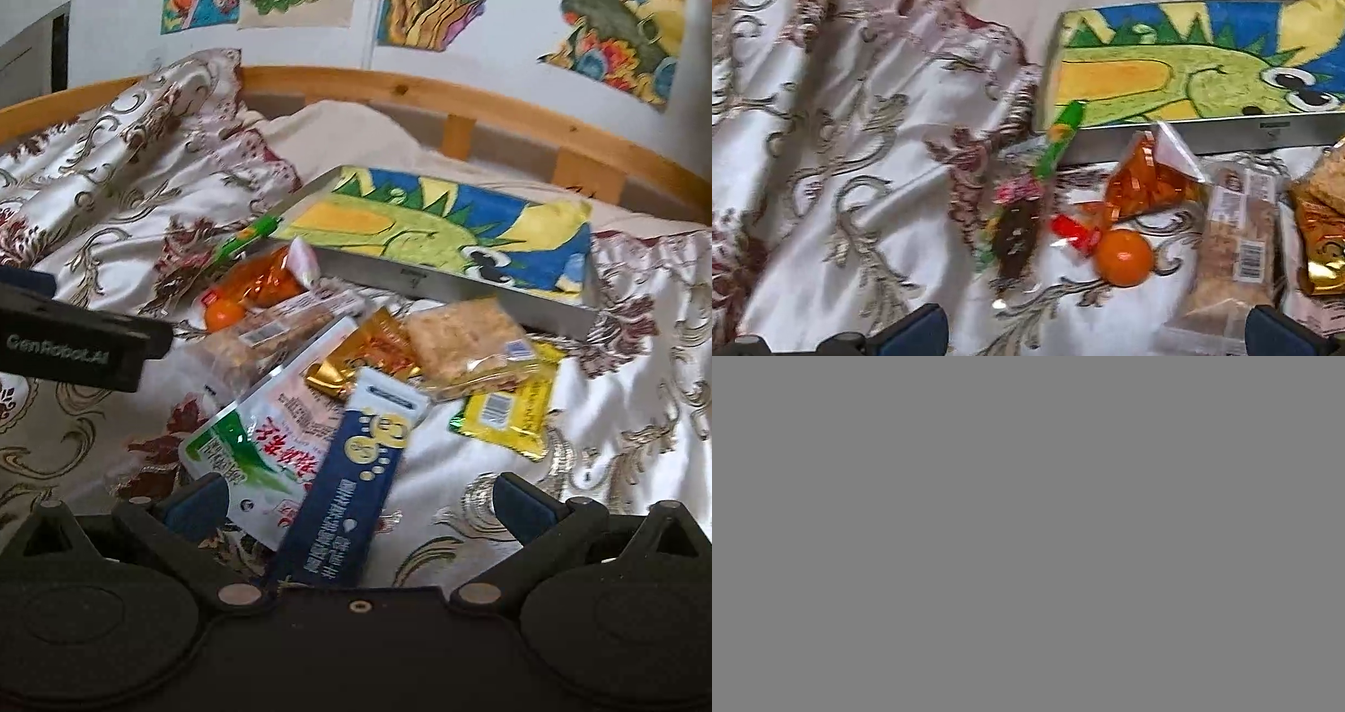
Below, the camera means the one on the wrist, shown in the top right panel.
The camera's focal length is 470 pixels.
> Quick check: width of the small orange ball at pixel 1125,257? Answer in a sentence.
The true width of the small orange ball at pixel 1125,257 is 3.5 centimetres.
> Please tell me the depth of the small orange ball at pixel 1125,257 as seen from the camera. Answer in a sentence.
Along the camera's viewing axis, the small orange ball at pixel 1125,257 is 25.9 centimetres out.
